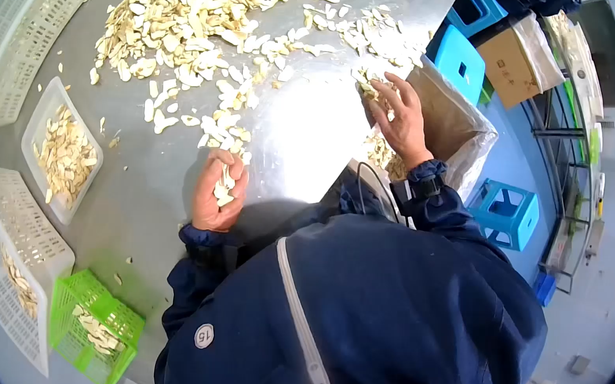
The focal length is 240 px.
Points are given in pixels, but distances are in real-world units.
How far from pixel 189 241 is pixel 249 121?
0.715 ft

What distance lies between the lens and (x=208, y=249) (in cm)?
34.5

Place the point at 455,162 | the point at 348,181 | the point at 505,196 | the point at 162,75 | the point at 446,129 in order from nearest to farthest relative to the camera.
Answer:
1. the point at 162,75
2. the point at 348,181
3. the point at 455,162
4. the point at 446,129
5. the point at 505,196

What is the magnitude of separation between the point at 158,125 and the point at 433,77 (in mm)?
704

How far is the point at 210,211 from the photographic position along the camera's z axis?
0.331 m

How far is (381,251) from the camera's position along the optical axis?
0.717 feet

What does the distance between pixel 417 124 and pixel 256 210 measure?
0.324m

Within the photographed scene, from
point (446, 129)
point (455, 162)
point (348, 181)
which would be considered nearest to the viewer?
point (348, 181)

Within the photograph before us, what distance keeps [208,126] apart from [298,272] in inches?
11.08

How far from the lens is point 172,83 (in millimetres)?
339

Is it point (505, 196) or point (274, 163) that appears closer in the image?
point (274, 163)

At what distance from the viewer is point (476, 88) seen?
70.7 centimetres

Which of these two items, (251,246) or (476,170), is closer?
(251,246)

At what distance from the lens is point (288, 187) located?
1.362 ft

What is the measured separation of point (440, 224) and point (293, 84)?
13.45 inches

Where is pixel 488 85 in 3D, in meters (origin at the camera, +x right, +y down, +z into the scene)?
(1.291, -0.718, 1.225)

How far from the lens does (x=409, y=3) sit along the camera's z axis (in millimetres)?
402

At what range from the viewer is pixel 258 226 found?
1.332 feet

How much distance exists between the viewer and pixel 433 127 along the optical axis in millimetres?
769

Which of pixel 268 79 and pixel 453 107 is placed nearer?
pixel 268 79

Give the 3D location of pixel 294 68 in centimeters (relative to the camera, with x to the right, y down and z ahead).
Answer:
(-2.1, -21.4, 38.1)

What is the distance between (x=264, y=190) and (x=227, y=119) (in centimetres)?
13.6

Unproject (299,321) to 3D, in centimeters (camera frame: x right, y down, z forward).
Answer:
(-0.6, 10.9, 18.2)
